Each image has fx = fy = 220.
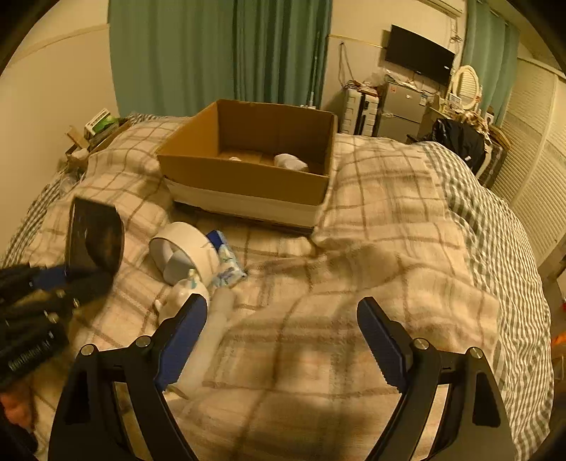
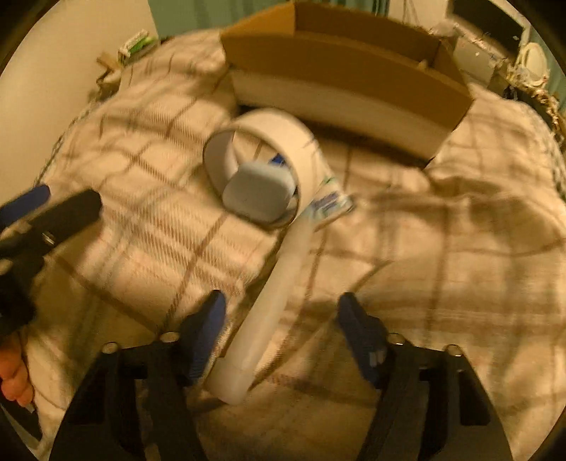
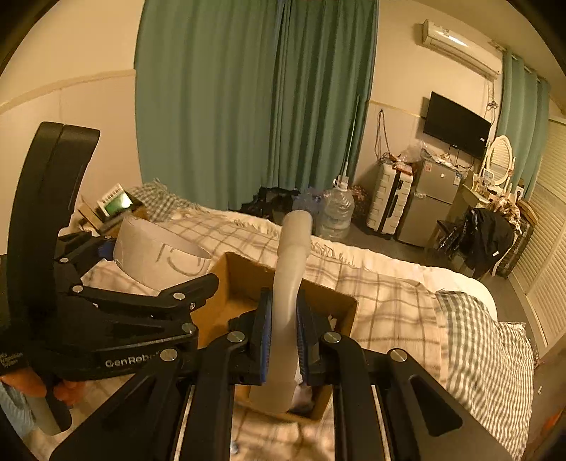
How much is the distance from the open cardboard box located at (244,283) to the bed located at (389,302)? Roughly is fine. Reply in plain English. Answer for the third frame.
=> I get 11 inches.
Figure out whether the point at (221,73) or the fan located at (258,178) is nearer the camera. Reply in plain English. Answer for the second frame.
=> It's the fan located at (258,178).
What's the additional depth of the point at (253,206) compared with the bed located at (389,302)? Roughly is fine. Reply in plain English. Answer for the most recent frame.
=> The point at (253,206) is 63 inches farther back.
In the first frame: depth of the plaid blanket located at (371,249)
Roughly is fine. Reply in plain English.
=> Close to 7 inches.
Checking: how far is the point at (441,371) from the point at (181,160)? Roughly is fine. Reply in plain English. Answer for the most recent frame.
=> Approximately 51 inches.
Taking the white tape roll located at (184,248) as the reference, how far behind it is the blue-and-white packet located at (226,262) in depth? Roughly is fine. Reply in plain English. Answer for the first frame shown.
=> by 2 inches
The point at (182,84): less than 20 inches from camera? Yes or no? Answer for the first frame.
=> No
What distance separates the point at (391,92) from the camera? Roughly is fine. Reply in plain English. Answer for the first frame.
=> I'd estimate 53 inches.
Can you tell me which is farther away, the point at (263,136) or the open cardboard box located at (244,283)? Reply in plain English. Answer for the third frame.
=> I think the point at (263,136).
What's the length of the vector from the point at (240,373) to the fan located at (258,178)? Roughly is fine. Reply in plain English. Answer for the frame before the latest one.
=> Approximately 5 inches.
